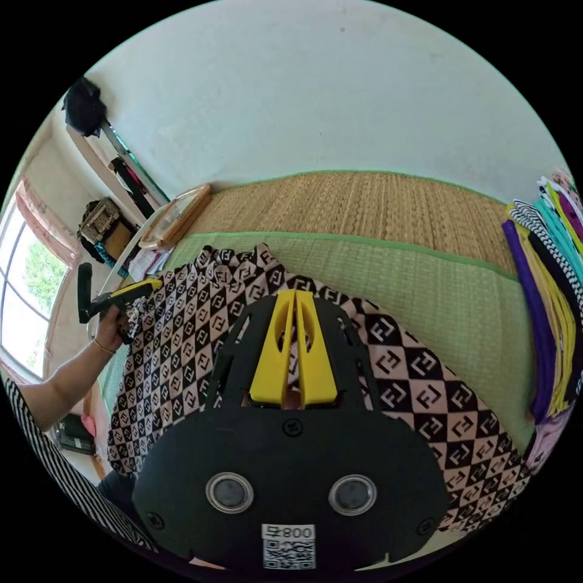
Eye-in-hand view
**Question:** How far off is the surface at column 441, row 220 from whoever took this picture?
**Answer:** Estimated at 25.5 centimeters.

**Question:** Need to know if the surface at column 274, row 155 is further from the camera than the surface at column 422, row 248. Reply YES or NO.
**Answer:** YES.

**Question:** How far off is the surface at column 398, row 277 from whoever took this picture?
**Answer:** 24.2 centimeters from the camera.

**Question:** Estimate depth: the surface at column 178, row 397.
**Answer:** 25.5 centimeters, roughly.

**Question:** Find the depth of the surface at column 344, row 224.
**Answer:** The camera is 32.7 centimeters from the surface at column 344, row 224.

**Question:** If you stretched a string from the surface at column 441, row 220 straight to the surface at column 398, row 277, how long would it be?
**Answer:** Close to 18.7 centimeters.

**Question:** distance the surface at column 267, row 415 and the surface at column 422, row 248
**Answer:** Straight line: 33.1 centimeters.

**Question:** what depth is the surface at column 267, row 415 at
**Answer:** Maybe 4.7 centimeters.

